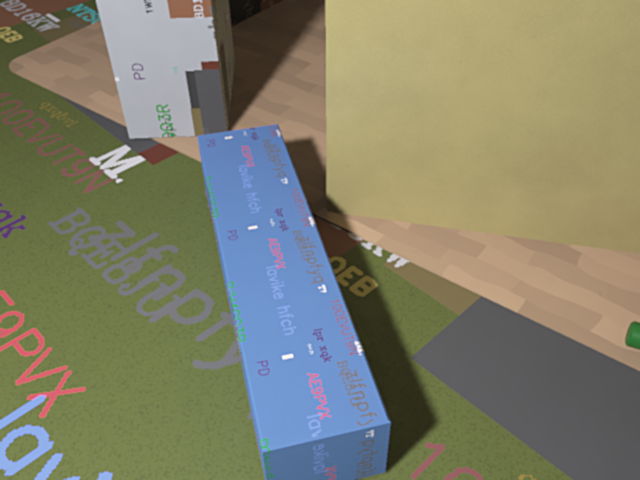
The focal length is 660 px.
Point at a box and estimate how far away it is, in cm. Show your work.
Location: (290, 317)
Edges: (232, 316), (341, 294)
Size in pixels = sqrt((341 - 232)^2 + (316 - 294)^2) = 111 px
True size ≈ 4.4 cm
Depth = focal length * true size / size in pixels = 660 * 4.4 / 111 = 26.2 cm
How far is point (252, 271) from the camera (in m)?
0.27
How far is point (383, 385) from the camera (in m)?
0.28
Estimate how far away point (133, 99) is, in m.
0.39
